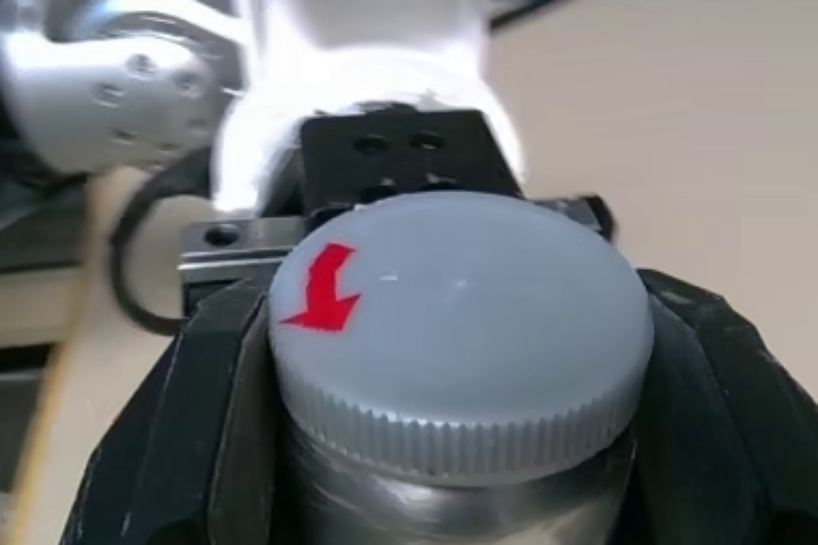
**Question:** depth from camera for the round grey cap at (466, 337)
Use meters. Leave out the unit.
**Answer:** 0.109

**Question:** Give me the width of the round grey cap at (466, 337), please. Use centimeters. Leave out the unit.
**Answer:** 4.8

